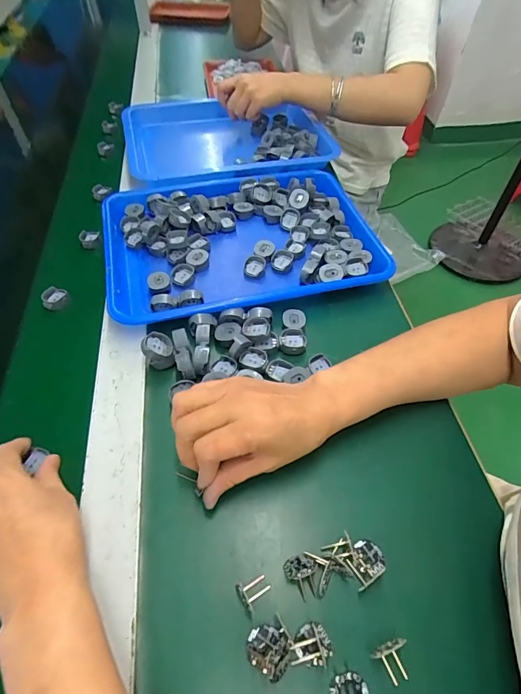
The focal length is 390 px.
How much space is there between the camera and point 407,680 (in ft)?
0.843

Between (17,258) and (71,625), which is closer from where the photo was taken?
(71,625)

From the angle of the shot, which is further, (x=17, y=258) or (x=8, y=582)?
(x=17, y=258)

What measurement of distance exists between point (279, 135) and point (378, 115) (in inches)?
6.60

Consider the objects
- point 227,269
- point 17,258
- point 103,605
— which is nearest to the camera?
point 103,605

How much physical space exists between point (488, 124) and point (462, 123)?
226 millimetres

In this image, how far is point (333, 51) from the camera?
0.778m

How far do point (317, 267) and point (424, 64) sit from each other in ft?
1.431

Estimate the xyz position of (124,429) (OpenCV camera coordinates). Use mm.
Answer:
(-126, 76, 362)

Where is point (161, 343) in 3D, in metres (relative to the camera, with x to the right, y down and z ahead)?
(-0.099, -0.004, 0.394)

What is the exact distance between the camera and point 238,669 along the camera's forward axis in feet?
0.858

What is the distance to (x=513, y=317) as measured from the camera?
0.342m

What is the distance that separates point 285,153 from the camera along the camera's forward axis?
0.627 meters

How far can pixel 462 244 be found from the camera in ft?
5.341

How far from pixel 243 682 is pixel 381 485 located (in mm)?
170

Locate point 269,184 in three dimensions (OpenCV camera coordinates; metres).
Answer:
(0.014, -0.235, 0.570)

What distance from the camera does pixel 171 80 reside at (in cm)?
128.4

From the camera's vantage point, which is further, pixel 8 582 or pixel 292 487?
pixel 292 487

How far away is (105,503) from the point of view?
321 mm

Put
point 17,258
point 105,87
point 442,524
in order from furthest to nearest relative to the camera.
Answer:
point 105,87 > point 17,258 > point 442,524

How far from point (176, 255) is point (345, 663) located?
423mm

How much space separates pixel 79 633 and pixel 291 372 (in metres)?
0.251

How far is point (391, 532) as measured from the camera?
0.312 metres
